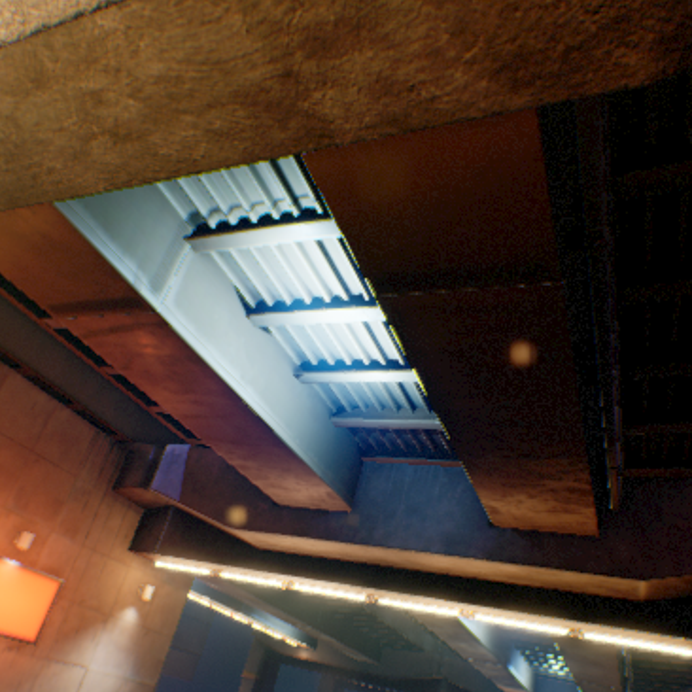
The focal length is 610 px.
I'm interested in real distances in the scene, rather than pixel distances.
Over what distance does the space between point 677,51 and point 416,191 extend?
101 inches

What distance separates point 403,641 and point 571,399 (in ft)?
122

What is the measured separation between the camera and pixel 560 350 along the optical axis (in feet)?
23.4

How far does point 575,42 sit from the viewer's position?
3.64m

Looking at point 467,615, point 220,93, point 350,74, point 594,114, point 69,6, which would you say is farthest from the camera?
point 467,615

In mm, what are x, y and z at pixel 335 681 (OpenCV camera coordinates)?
(-1060, 33640, 55875)

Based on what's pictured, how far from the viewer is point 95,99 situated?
4874 mm

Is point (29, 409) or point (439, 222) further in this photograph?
point (29, 409)

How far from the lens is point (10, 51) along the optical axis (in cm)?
474

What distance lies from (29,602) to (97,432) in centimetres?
475

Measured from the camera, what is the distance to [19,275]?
29.2ft

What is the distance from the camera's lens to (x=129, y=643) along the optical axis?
17177mm

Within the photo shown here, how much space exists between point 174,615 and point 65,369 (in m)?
8.78

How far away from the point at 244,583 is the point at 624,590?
68.2ft

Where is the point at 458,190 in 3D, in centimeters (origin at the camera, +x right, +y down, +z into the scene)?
(102, -134, 572)

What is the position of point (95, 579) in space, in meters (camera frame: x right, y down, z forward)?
(-7.07, 6.63, 16.35)

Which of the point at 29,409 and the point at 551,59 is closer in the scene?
the point at 551,59

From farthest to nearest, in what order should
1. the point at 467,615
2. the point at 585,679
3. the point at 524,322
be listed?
the point at 585,679
the point at 467,615
the point at 524,322

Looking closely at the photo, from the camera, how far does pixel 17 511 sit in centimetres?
1459

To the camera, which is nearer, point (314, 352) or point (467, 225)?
point (467, 225)

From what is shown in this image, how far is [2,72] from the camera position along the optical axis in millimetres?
4909

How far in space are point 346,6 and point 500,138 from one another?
187cm

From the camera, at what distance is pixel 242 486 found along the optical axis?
606 inches
